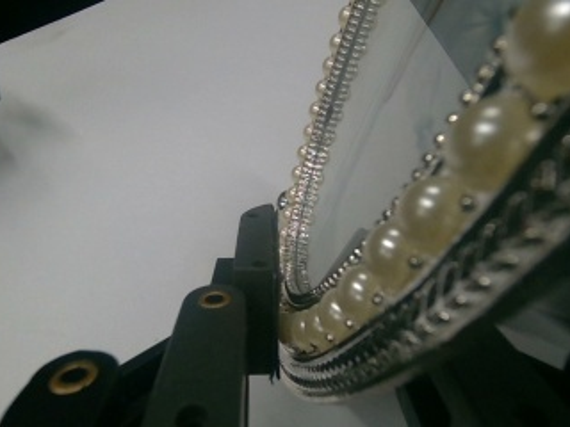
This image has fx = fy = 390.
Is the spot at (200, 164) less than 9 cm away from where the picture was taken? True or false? false
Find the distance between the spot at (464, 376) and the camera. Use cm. 5.5
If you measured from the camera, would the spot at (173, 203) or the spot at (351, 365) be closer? spot at (351, 365)
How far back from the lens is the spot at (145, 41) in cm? 32.3
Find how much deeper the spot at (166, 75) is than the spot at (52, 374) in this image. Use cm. 21.8
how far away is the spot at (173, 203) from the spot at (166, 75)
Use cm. 13.5
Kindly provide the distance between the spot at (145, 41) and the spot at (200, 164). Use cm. 18.7
